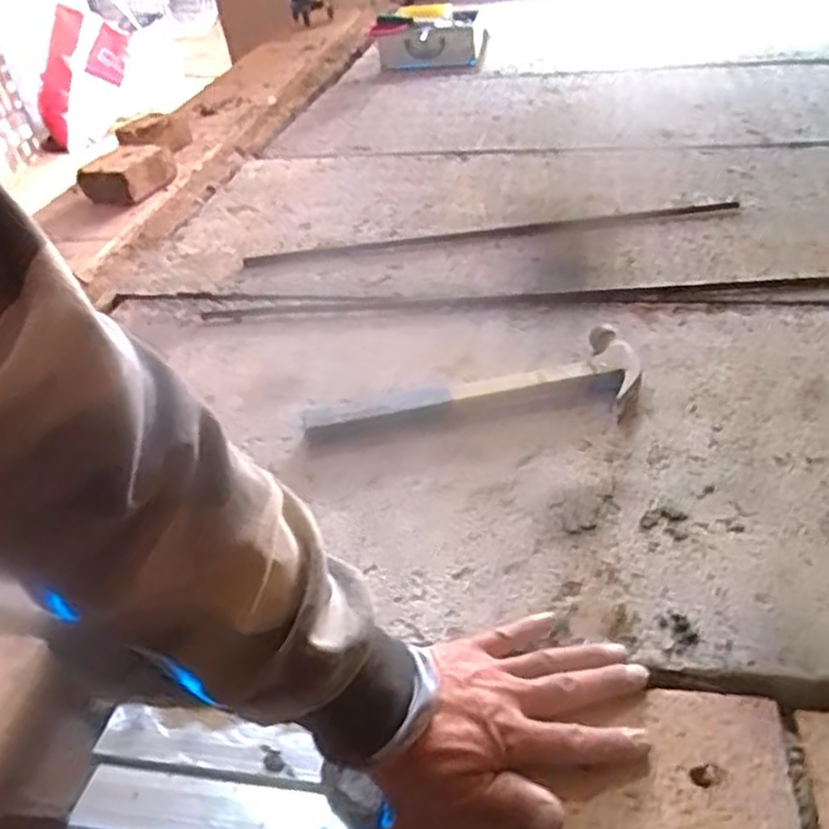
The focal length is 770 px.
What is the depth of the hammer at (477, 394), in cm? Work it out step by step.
Edge pixels: (308, 437), (630, 345)
Real size parallel to the image plane ≈ 33.3 cm
Size in pixels = sqrt((630 - 308)^2 + (437 - 345)^2) = 335 px
Depth = focal length * real size / size in pixels = 770 * 33.3 / 335 = 76.5 cm
